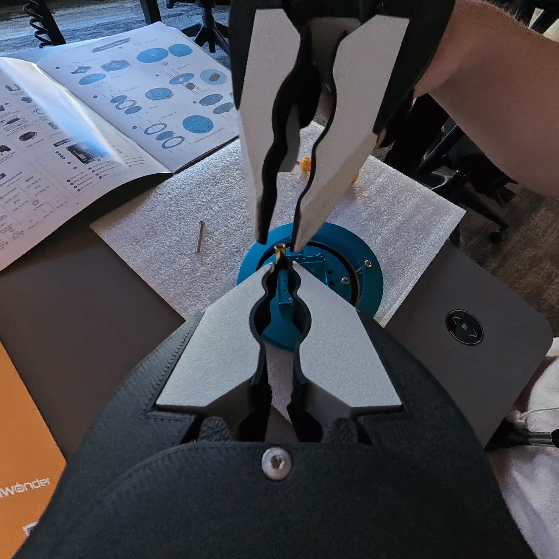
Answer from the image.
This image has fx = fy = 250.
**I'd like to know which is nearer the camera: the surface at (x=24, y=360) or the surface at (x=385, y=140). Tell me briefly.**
Pretty sure it's the surface at (x=385, y=140).

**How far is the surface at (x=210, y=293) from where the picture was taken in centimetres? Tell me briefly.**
I'd say 23.0 centimeters.

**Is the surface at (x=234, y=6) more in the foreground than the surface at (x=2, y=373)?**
Yes

